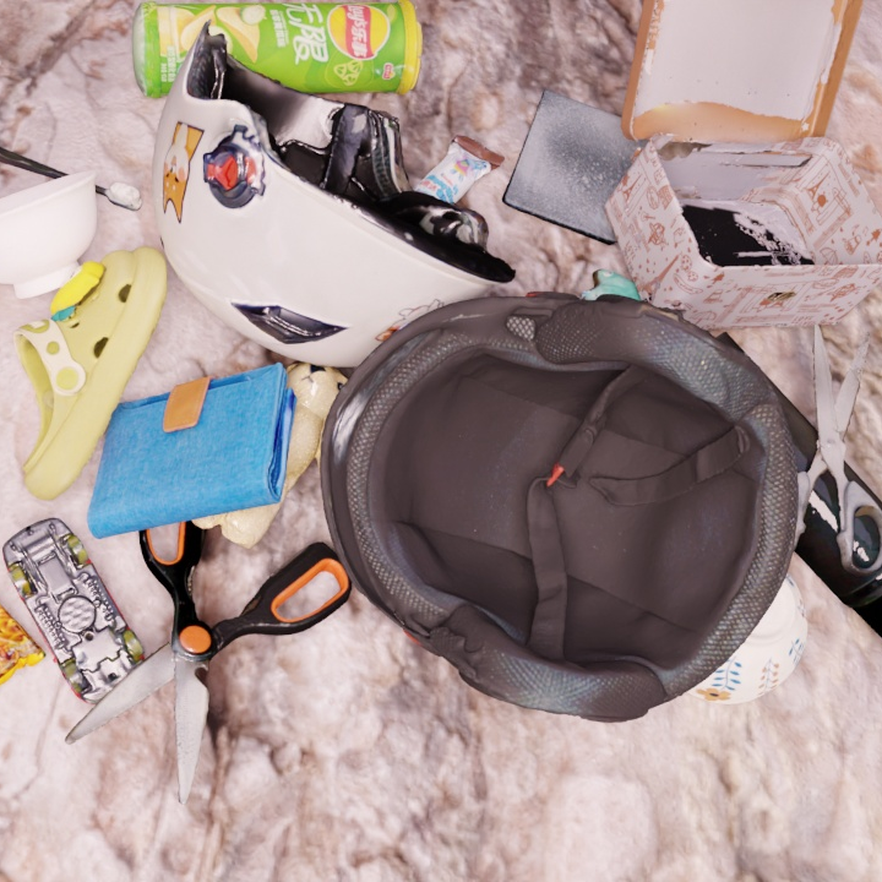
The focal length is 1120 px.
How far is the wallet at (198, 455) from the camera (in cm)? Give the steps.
Edge pixels: (97, 472), (292, 432)
Actual size: about 12.7 cm
Size in pixels = sqrt((292 - 97)^2 + (472 - 432)^2) = 199 px
Depth = focal length * actual size / size in pixels = 1120 * 12.7 / 199 = 71.5 cm
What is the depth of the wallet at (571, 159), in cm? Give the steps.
Edge pixels: (600, 109), (557, 225)
Actual size: about 9.9 cm
Size in pixels = sqrt((600 - 557)^2 + (225 - 109)^2) = 124 px
Depth = focal length * actual size / size in pixels = 1120 * 9.9 / 124 = 89.4 cm
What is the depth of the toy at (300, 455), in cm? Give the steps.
Edge pixels: (330, 368), (226, 538)
Actual size: about 13.4 cm
Size in pixels = sqrt((330 - 226)^2 + (538 - 368)^2) = 199 px
Depth = focal length * actual size / size in pixels = 1120 * 13.4 / 199 = 75.4 cm
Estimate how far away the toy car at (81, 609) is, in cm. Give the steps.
Edge pixels: (23, 528), (115, 685)
Actual size: about 11.5 cm
Size in pixels = sqrt((115 - 23)^2 + (685 - 528)^2) = 182 px
Depth = focal length * actual size / size in pixels = 1120 * 11.5 / 182 = 70.8 cm
